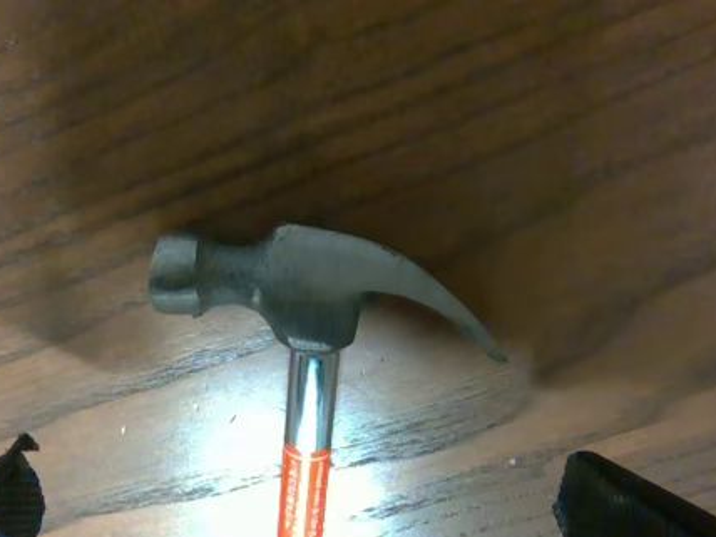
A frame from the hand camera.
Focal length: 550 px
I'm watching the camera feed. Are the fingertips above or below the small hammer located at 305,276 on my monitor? Below
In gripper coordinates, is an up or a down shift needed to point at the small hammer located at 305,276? Up
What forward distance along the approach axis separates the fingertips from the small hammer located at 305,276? 2.0 centimeters
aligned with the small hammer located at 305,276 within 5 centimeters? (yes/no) Yes
